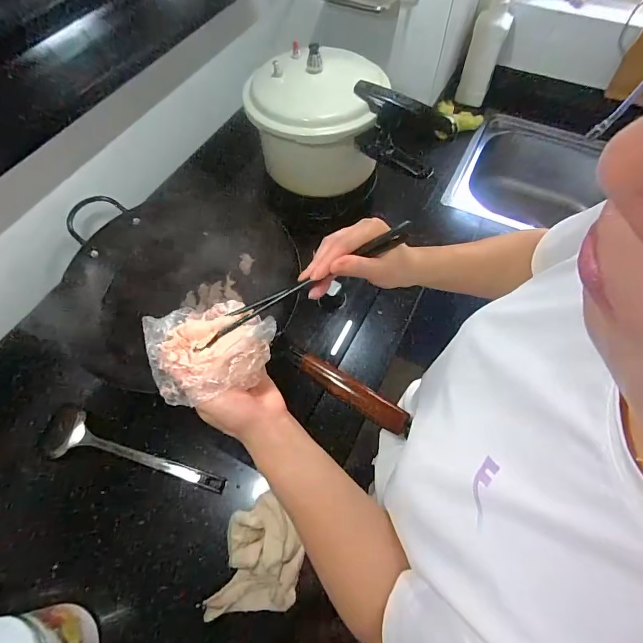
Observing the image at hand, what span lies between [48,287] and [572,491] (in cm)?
76.9

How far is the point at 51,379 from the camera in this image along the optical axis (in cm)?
64.1

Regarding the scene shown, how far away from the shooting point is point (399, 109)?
2.118ft

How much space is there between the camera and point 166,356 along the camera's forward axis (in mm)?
355

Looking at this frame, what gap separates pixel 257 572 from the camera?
1.758 feet

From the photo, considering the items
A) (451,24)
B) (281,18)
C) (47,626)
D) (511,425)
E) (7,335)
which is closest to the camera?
(511,425)

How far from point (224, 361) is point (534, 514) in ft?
0.809

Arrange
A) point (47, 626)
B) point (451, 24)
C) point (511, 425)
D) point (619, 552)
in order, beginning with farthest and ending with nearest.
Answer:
point (451, 24)
point (47, 626)
point (511, 425)
point (619, 552)

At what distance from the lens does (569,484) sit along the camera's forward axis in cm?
19.9

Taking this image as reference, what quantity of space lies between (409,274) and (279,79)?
1.538ft

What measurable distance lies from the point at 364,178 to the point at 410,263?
0.402m

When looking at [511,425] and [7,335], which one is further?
[7,335]

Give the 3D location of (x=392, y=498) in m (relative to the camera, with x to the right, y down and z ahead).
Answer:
(0.064, 0.158, 0.353)

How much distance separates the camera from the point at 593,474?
0.629 feet

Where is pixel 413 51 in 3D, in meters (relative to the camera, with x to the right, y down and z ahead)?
(0.264, -0.769, 1.065)

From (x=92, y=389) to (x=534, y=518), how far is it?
26.04 inches

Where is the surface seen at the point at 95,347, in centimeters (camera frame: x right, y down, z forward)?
(-37.6, 4.2, 64.5)

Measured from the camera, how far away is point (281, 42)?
0.969m

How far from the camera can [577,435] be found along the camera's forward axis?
210 millimetres

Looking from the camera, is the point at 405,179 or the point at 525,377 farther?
the point at 405,179

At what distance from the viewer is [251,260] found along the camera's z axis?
0.658 meters

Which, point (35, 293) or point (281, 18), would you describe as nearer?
point (35, 293)

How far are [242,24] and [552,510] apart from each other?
1.131 meters
